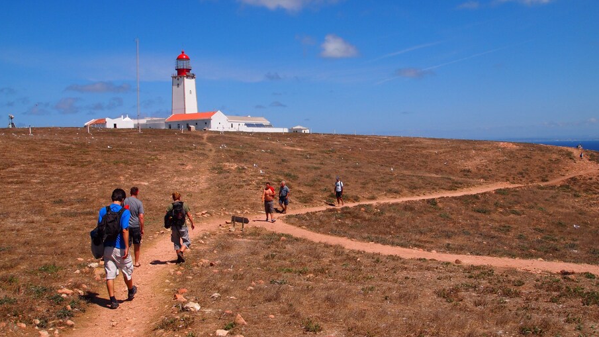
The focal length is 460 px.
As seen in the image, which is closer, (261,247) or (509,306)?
(509,306)

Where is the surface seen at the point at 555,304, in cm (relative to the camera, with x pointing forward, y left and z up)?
(1125, -634, -336)

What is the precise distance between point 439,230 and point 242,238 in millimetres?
13060

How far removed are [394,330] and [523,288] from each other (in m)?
5.99

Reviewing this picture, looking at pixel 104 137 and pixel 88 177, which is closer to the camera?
pixel 88 177

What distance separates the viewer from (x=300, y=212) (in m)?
27.1

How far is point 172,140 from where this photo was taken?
5383cm

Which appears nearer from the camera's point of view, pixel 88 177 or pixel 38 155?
pixel 88 177

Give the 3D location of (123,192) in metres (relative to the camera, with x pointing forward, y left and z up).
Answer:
(9.87, 3.77, -0.51)

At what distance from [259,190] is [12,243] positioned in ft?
56.2

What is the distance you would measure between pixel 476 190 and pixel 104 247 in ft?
123

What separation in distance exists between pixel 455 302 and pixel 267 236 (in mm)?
9939

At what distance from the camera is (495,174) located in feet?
168

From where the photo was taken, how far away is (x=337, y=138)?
77686 mm

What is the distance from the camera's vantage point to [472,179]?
1886 inches

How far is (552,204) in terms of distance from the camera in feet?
124

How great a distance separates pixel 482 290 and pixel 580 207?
31311 millimetres

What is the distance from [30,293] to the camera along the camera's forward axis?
9.72 meters

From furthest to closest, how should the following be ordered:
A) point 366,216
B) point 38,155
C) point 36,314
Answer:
point 38,155, point 366,216, point 36,314

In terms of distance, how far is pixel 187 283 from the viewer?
11416 millimetres

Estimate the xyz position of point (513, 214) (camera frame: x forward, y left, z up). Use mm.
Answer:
(33790, -15898, -3398)

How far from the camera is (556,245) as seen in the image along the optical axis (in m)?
25.1

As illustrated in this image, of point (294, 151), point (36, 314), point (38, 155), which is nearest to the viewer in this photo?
point (36, 314)
